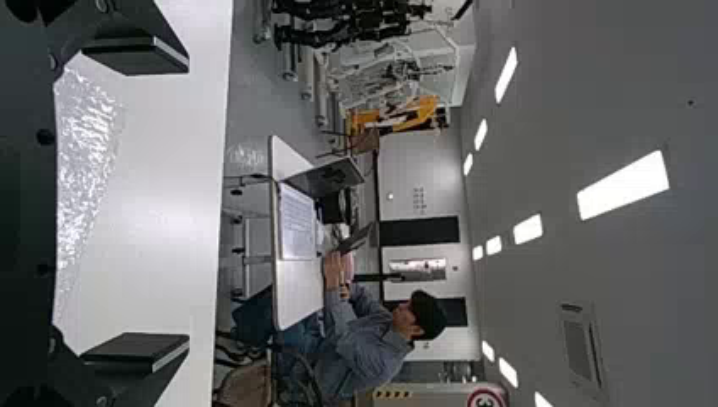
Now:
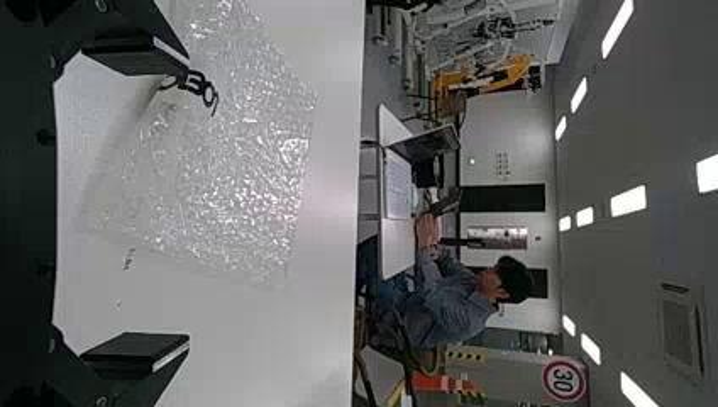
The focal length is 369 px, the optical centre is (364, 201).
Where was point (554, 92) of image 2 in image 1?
[460, 131]
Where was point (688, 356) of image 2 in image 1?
[588, 372]
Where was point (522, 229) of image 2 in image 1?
[440, 260]
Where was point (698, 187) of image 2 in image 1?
[580, 215]
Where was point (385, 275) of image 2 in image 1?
[284, 324]
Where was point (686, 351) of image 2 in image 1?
[585, 366]
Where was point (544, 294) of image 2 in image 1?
[464, 322]
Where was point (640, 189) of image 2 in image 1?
[536, 217]
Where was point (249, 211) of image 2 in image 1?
out of view
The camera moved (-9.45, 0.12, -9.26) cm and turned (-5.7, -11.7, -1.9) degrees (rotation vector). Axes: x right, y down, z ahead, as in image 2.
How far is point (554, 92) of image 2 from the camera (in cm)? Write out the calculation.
Match in image 1: (460, 131)
Lens distortion: small
Corrected for the turn = (460, 131) rotated by (5.7, 11.7, 1.9) degrees = (553, 90)
Disparity in y = 90 − 92 = -2 px, too small to triangulate
Estimated depth ≈ 650.3 cm
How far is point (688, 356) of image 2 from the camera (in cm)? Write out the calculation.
Match in image 1: (588, 372)
Lens distortion: small
Corrected for the turn = (588, 372) rotated by (5.7, 11.7, 1.9) degrees = (687, 362)
Disparity in y = 362 − 356 = 6 px, too small to triangulate
Estimated depth ≈ 310.4 cm
